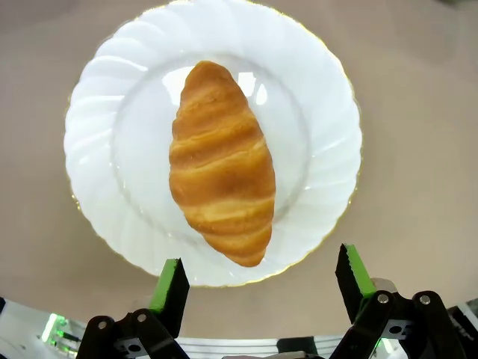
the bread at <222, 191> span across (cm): 7
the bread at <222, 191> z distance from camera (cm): 16
